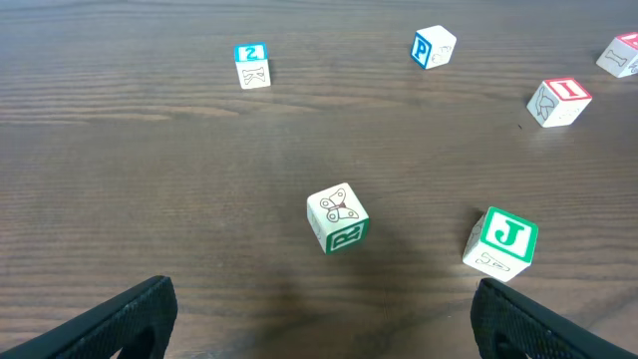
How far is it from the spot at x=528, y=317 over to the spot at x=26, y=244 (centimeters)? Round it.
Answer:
About 29 centimeters apart.
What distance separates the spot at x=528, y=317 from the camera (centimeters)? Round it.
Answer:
Roughly 7 centimeters from the viewpoint.
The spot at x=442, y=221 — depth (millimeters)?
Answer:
The spot at x=442, y=221 sits about 232 millimeters away.
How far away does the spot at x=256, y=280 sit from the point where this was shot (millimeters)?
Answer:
The camera is 205 millimeters from the spot at x=256, y=280.
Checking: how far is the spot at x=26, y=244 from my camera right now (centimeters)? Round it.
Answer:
It's about 22 centimeters away.
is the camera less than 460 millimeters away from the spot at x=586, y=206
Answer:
yes
